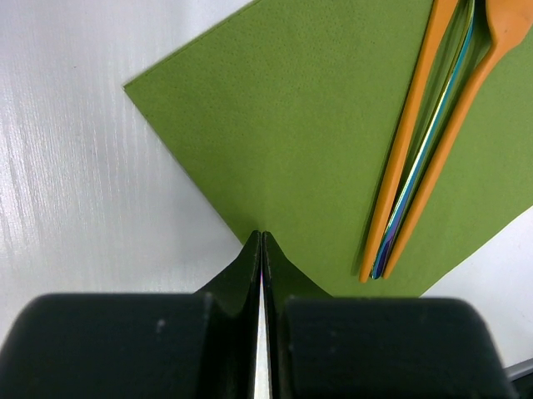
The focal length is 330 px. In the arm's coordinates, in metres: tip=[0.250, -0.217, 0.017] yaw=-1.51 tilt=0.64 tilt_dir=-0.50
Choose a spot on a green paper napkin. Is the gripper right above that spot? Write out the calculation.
Green paper napkin: at (276, 108)
Going straight down, the gripper lands at: (253, 233)
Gap right in the image ≈ 0.010 m
Gap up in the image ≈ 0.059 m
Image right, in the arm's axes = (cos(yaw), sin(yaw)) = (cos(-1.51), sin(-1.51)) = (0.061, -0.998)
Image up, in the arm's axes = (-sin(yaw), cos(yaw)) = (0.998, 0.061)
Move = gap right × image right + gap up × image up = 0.010 × (0.061, -0.998) + 0.059 × (0.998, 0.061) = (0.059, -0.006) m
Goal = tip + move = (0.250, -0.217) + (0.059, -0.006) = (0.309, -0.223) m
Distance to move = √(0.059² + (-0.006)²) = 0.059 m
Lined up (within 0.02 m)? 0.059 ≥ 0.02, so no
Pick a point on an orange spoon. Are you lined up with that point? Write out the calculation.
Orange spoon: at (510, 17)
Going straight down, the gripper lands at: (253, 233)
Gap right in the image ≈ 0.124 m
Gap up in the image ≈ 0.100 m
Image right, in the arm's axes = (cos(yaw), sin(yaw)) = (cos(-1.51), sin(-1.51)) = (0.061, -0.998)
Image up, in the arm's axes = (-sin(yaw), cos(yaw)) = (0.998, 0.061)
Move = gap right × image right + gap up × image up = 0.124 × (0.061, -0.998) + 0.100 × (0.998, 0.061) = (0.107, -0.118) m
Goal = tip + move = (0.250, -0.217) + (0.107, -0.118) = (0.357, -0.335) m
Distance to move = √(0.107² + (-0.118)²) = 0.159 m
Lined up (within 0.02 m)? 0.159 ≥ 0.02, so no
